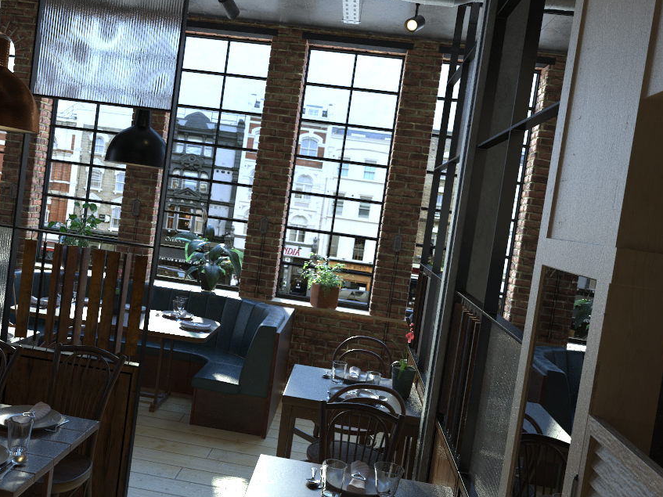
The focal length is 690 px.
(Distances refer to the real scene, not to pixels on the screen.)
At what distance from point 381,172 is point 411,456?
3419 millimetres

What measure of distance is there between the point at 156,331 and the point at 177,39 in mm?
2429

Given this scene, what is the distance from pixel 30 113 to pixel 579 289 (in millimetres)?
1858

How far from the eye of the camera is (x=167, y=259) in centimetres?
663

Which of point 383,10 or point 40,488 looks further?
point 383,10

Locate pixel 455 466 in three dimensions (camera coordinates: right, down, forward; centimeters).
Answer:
(46, 82, 265)

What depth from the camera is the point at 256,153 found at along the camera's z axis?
258 inches

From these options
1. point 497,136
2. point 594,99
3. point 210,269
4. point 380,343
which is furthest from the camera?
point 210,269

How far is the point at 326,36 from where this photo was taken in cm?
618

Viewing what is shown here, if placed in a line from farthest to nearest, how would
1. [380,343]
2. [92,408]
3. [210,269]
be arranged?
1. [210,269]
2. [380,343]
3. [92,408]

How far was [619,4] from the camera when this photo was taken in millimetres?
1557

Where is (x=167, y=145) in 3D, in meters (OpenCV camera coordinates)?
(-0.79, -0.49, 3.27)

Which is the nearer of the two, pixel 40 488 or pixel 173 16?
pixel 40 488

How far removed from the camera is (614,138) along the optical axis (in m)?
1.47

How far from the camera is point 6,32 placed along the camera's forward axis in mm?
6280

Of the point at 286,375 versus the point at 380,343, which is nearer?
the point at 380,343

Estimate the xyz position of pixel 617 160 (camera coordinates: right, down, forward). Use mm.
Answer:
(561, -173, 1412)

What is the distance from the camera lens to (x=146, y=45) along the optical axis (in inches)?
129

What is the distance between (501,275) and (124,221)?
15.0 feet

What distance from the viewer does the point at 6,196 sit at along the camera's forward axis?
636cm

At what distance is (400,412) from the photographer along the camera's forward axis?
3628mm

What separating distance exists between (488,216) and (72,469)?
85.3 inches

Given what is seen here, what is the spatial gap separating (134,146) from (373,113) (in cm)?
240
